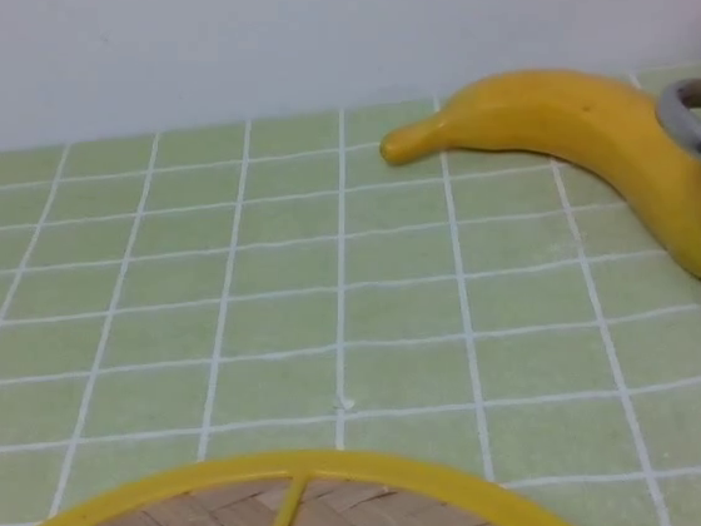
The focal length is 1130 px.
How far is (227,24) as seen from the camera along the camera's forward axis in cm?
53.9

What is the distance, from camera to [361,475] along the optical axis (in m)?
0.353

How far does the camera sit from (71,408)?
40.4 centimetres

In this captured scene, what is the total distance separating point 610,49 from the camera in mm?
561

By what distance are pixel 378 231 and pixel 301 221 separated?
36 mm

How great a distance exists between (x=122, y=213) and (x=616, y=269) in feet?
0.726

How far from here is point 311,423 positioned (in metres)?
0.380

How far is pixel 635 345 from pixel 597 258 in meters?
0.054

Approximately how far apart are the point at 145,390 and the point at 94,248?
107 millimetres

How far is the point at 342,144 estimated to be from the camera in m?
0.537

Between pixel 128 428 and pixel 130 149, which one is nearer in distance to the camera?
pixel 128 428

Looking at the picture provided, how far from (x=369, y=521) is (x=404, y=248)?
0.152m

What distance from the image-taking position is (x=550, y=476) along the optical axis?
0.347m

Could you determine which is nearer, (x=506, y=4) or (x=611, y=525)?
(x=611, y=525)

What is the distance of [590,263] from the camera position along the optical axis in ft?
1.432

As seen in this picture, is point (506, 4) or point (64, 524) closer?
point (64, 524)

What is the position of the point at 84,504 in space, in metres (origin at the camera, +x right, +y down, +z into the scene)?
(-0.086, 0.078, 0.359)

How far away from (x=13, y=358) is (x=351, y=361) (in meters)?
0.134

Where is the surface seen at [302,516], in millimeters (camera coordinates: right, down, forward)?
(-15, 78, 342)

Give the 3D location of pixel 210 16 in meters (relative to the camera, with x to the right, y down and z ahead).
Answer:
(-0.065, -0.115, 0.536)

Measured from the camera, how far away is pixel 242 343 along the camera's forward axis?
0.423 metres
